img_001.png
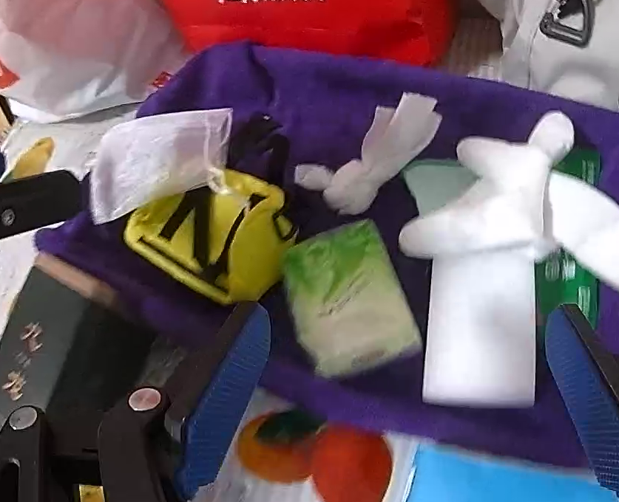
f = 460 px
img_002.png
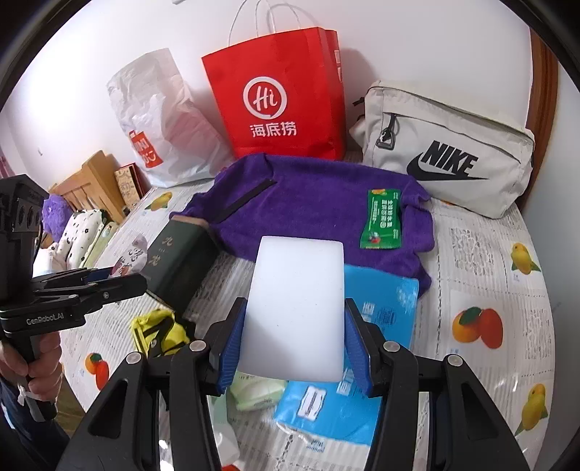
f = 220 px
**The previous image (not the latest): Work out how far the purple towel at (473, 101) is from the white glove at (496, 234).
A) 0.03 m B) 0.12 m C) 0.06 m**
B

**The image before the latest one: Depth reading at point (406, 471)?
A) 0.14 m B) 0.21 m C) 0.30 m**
B

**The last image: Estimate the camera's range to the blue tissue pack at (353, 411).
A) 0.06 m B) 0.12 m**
B

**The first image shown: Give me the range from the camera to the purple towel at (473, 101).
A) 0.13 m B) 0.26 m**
B

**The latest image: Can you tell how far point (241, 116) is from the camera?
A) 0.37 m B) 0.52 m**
A

